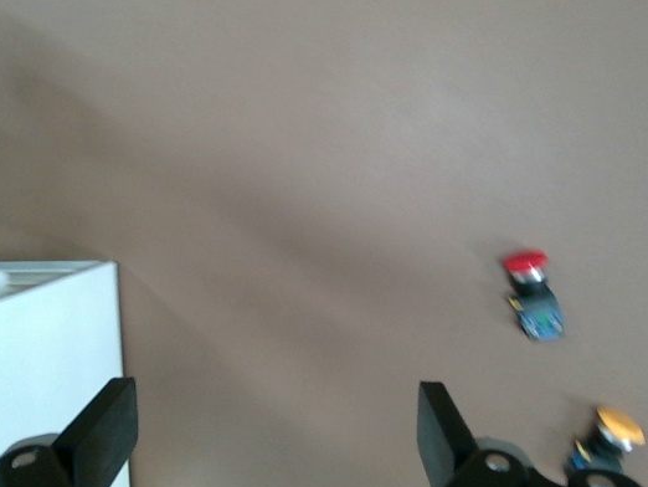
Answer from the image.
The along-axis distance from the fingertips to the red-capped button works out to 27.5 cm.
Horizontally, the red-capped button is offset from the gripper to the right.
